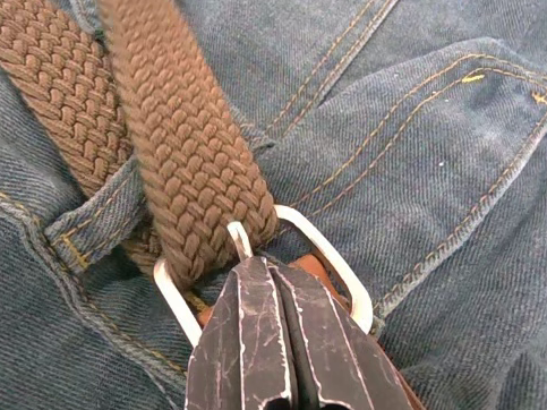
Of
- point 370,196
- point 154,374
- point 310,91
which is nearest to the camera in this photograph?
point 154,374

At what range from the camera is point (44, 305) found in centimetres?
10.1

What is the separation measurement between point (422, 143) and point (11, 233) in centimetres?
12.2

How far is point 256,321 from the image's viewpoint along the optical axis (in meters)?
0.070

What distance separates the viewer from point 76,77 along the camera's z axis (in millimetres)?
113

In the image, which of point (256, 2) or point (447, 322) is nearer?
point (447, 322)

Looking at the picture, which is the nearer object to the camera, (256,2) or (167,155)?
(167,155)

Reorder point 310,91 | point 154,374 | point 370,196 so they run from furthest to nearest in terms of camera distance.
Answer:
point 310,91 > point 370,196 > point 154,374

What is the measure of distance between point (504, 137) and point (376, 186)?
51 millimetres

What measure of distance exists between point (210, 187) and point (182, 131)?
1.7cm

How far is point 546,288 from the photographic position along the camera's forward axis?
12.2 cm

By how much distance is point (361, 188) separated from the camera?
0.442 ft

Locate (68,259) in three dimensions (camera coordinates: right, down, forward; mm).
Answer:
(-49, 13, 101)

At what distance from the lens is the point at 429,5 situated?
0.197m

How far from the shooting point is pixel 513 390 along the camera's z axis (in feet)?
0.361

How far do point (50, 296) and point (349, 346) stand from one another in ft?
0.239

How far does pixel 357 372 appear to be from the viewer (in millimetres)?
64

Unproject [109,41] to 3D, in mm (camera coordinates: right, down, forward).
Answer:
(-46, -46, 122)

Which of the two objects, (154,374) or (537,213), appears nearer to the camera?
(154,374)

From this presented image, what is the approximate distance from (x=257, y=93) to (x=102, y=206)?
0.079m

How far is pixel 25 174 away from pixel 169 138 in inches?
1.38

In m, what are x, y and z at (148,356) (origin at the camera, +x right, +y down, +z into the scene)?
(-0.029, 0.036, 0.101)

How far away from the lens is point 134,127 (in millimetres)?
106
